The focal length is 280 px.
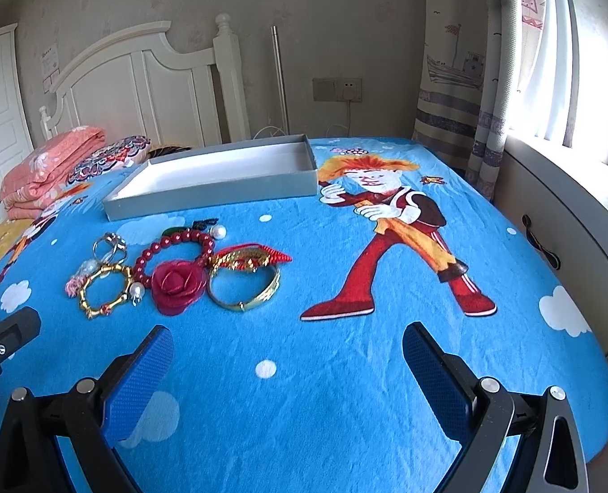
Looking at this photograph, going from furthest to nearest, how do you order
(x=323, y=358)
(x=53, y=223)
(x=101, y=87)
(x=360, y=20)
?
(x=101, y=87) > (x=360, y=20) > (x=53, y=223) > (x=323, y=358)

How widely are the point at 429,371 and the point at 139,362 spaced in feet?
0.331

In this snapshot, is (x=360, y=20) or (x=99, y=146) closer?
(x=360, y=20)

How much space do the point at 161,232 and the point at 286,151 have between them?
251 mm

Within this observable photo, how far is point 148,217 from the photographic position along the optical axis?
1.019ft

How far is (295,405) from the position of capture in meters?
0.132

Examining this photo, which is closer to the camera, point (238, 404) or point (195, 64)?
point (238, 404)

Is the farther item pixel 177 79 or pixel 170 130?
pixel 170 130

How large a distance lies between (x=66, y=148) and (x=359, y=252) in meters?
1.372

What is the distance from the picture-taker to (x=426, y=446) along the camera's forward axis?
0.105 m

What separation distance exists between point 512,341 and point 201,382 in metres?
0.209

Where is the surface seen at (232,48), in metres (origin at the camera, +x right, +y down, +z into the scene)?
(-0.243, -0.707, 0.775)

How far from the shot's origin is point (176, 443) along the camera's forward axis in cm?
11.0

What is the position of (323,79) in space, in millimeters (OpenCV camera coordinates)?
(77, -591, 848)

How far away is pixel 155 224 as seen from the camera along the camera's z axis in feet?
0.965

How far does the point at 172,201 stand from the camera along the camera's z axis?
306 mm

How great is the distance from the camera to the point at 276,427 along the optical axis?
12.2 cm

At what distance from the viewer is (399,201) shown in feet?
0.987

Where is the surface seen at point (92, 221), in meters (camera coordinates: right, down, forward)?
(-0.314, -0.039, 0.323)

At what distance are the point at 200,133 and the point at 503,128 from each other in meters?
1.054

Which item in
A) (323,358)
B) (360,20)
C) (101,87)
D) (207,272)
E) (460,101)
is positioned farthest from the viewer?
(101,87)

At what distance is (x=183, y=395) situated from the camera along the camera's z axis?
0.445 ft

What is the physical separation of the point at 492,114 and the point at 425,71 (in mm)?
324
